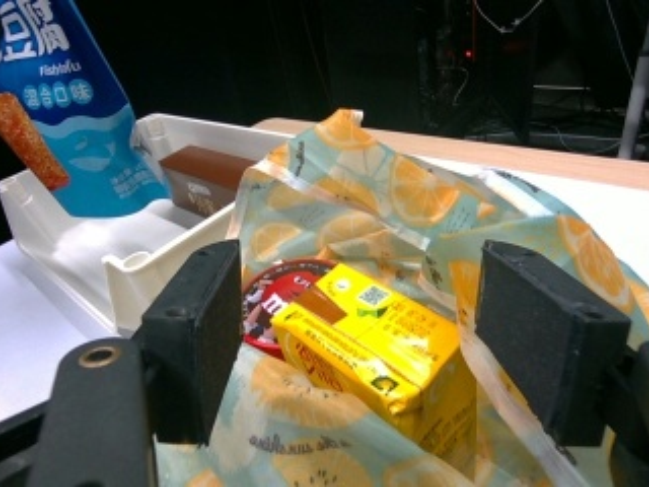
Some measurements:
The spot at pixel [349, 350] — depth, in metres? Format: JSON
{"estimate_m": 0.145}
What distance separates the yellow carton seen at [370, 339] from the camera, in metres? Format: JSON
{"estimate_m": 0.147}
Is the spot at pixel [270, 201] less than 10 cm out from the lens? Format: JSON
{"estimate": false}
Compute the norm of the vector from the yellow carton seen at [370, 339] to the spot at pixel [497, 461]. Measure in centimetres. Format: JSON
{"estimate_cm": 11.6}
